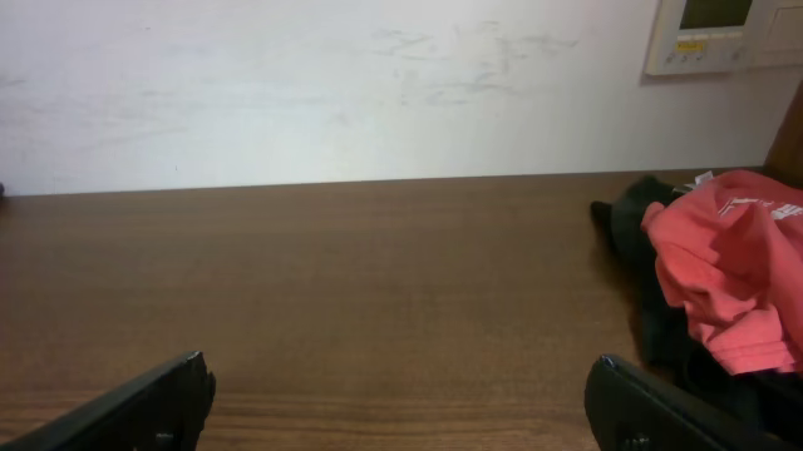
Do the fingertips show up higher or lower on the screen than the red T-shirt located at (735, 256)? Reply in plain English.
The fingertips are lower in the picture.
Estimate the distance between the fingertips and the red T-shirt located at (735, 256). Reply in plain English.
Measured at the fingertips, my distance to the red T-shirt located at (735, 256) is 36.3 cm.
